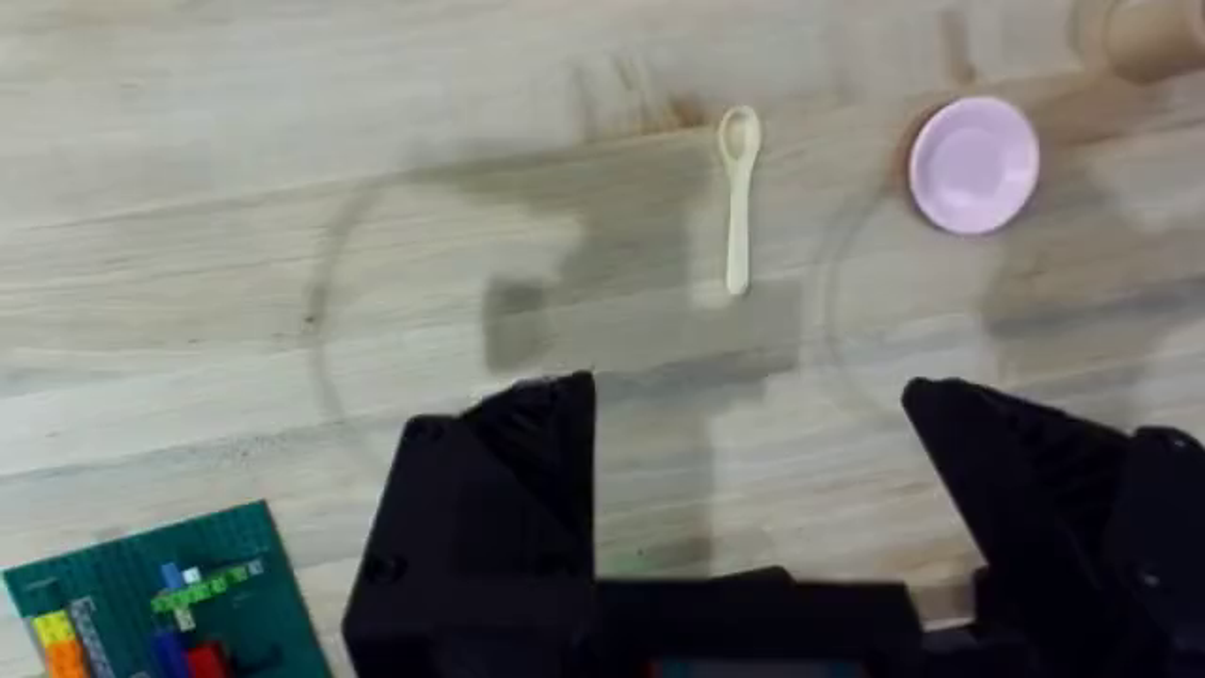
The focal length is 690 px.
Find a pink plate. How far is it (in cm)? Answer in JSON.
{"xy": [976, 157], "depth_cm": 40.8}
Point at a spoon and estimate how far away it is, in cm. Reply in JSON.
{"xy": [739, 132], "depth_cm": 39.8}
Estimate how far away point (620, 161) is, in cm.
39.6
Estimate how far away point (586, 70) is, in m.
0.39
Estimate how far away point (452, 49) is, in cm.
37.7
